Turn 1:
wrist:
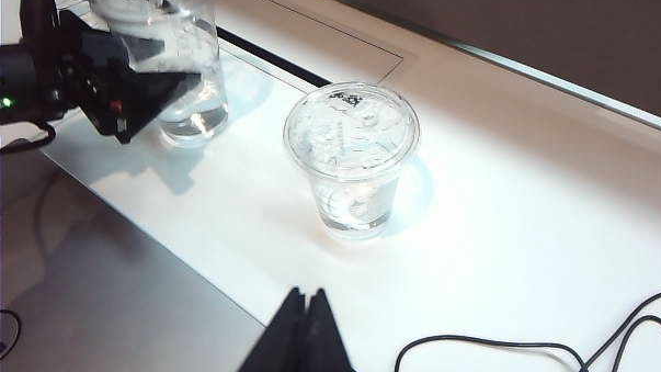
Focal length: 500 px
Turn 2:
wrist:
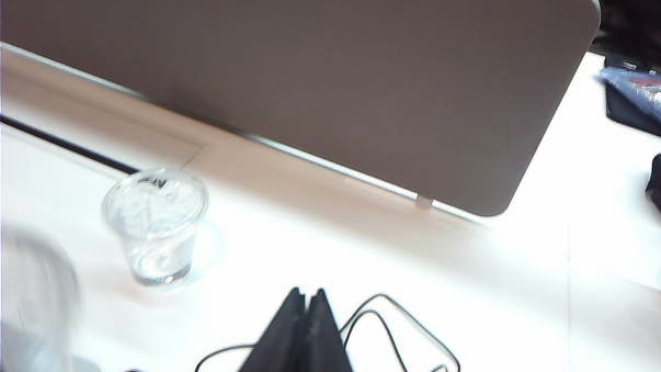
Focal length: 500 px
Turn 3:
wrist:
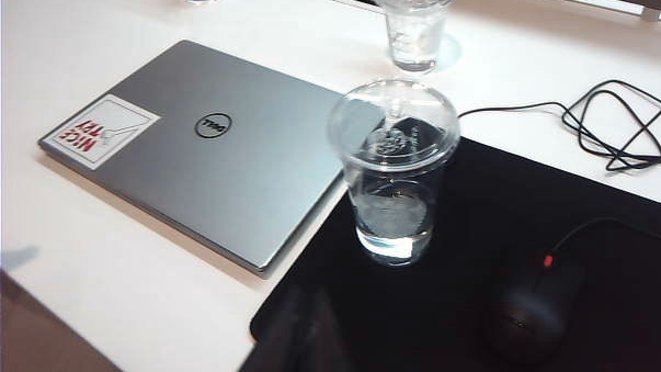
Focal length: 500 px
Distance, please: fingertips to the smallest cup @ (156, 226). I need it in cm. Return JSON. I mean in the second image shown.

{"answer_cm": 41.4}

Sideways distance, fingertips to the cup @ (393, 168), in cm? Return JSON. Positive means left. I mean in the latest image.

{"left_cm": -2.9}

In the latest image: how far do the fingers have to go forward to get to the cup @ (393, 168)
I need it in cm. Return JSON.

{"answer_cm": 20.3}

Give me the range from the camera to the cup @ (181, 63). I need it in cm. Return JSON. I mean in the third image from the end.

{"answer_cm": 40.8}

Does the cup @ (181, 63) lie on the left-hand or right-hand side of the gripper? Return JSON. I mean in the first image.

{"answer": "left"}

